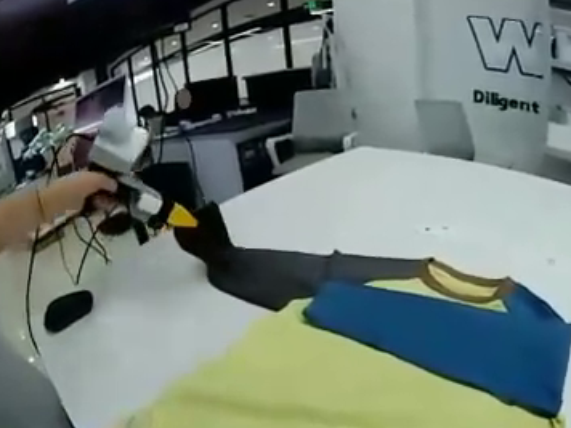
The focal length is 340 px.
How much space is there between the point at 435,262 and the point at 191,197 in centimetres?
236.9

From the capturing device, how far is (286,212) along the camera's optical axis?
70.3 centimetres

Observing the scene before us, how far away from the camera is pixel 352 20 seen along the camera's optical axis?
2.372 metres

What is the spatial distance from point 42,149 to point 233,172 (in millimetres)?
3112

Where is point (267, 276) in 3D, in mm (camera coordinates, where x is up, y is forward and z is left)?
(-89, 476, 27)

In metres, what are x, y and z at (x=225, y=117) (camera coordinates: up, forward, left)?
(0.912, 3.040, 0.560)

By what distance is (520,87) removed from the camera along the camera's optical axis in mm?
1978

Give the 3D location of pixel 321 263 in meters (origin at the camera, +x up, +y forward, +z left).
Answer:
(-0.072, 0.485, -0.052)

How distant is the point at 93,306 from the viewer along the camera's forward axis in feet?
1.555

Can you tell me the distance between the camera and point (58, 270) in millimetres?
2476

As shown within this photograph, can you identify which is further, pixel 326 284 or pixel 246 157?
pixel 246 157

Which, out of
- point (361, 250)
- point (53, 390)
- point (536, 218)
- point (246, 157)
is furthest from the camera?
point (246, 157)

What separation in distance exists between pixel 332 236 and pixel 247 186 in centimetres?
181.4

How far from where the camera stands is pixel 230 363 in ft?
1.070

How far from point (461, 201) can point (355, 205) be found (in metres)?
0.240

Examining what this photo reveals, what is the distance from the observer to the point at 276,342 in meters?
0.348

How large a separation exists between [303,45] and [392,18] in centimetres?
145.6

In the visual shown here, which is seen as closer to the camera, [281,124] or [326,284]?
[326,284]

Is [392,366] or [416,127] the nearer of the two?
[392,366]

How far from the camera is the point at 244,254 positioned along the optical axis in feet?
1.816

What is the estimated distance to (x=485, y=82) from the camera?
2.147m

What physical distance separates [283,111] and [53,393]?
113.36 inches

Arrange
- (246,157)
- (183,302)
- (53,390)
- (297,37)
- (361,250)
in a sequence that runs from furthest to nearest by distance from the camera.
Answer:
(297,37)
(246,157)
(361,250)
(183,302)
(53,390)
